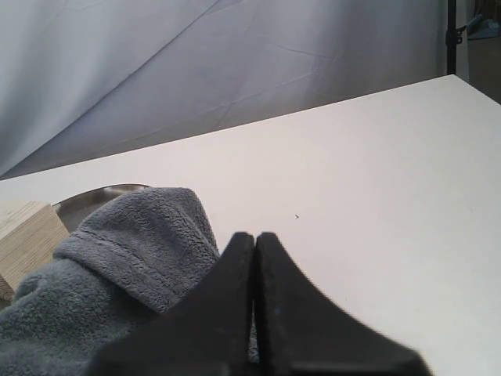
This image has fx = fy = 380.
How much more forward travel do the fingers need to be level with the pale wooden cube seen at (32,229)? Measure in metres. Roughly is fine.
0.19 m ahead.

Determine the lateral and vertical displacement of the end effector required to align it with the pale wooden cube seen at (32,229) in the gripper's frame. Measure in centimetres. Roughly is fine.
It's 18 cm to the left and 8 cm down.

